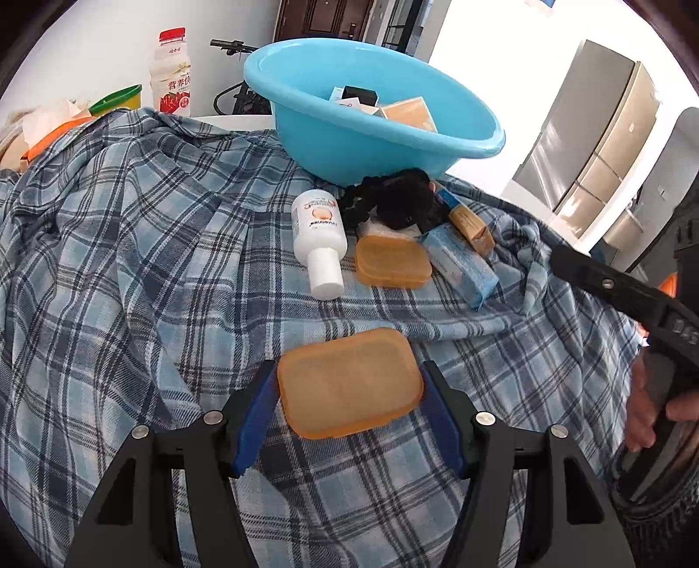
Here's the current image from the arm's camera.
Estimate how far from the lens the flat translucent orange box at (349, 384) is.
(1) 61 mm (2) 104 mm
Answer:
2
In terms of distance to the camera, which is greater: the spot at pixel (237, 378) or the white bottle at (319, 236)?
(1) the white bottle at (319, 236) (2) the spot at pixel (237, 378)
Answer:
1
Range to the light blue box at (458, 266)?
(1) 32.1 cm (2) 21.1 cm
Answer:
2
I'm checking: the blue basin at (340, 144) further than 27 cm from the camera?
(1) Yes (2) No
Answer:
2
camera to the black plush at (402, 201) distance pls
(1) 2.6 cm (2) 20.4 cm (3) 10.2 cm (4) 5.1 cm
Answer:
2
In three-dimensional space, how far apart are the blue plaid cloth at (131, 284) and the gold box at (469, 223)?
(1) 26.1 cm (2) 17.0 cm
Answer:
1
